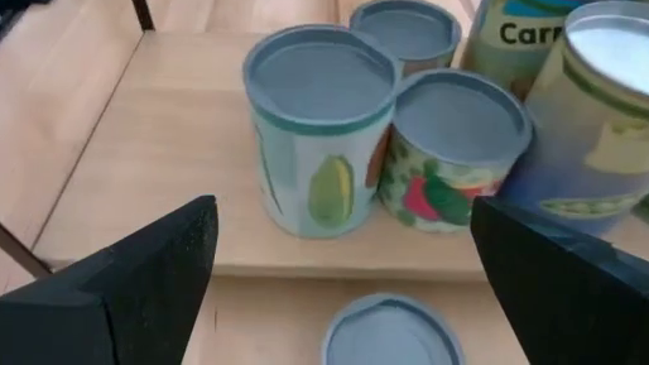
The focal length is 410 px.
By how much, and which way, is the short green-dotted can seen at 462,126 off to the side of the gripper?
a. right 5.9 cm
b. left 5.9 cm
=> a.
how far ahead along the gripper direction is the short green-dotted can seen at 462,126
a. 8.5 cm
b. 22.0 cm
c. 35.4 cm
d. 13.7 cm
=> a.
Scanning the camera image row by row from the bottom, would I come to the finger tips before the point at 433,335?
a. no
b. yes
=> a.
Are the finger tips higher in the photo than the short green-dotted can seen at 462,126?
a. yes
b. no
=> b.
